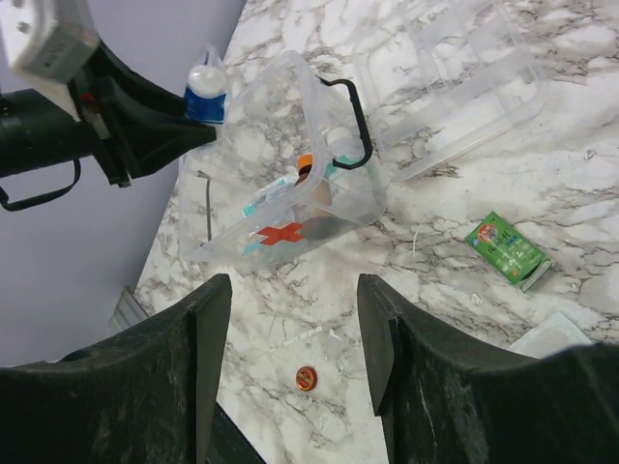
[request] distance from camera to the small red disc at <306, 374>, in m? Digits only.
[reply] 0.424
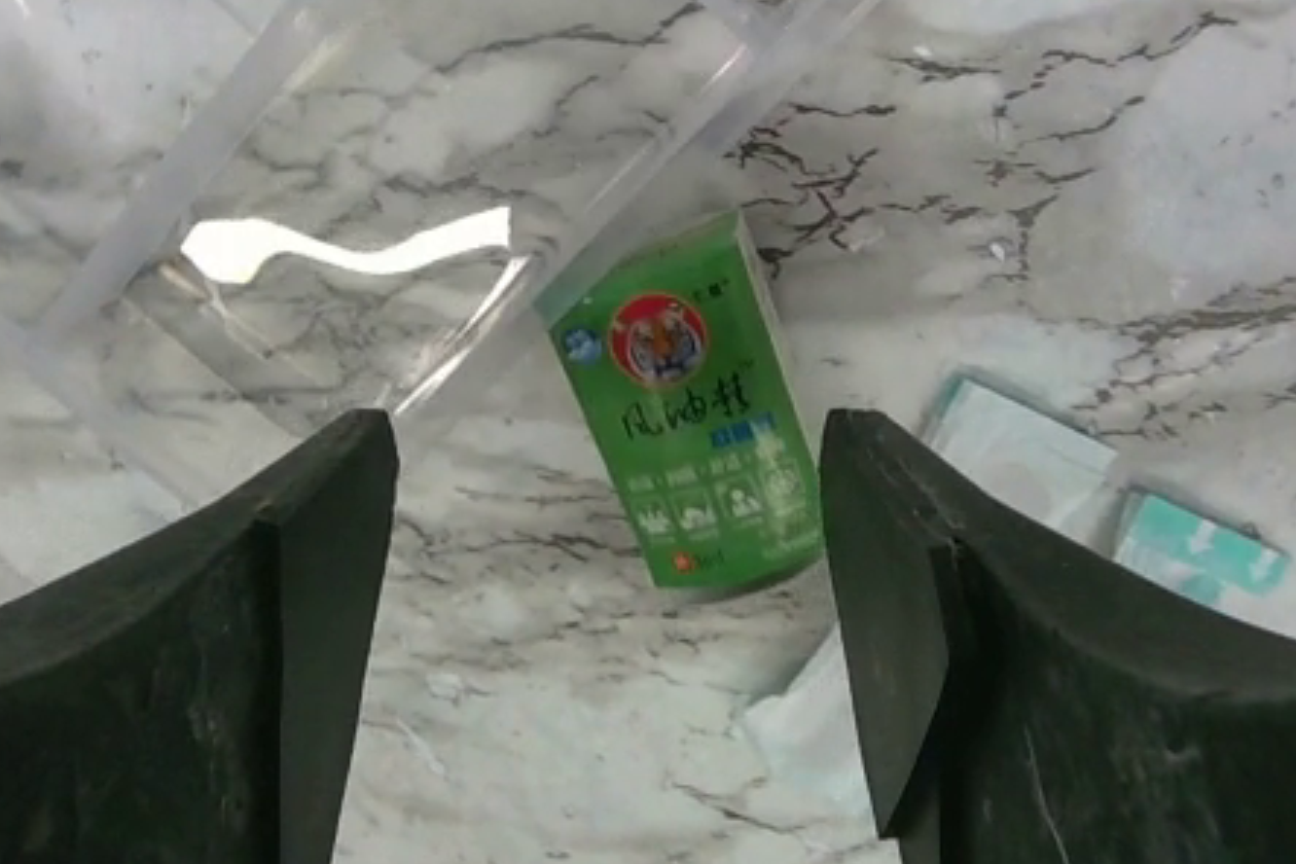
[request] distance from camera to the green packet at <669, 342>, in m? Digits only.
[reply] 0.177
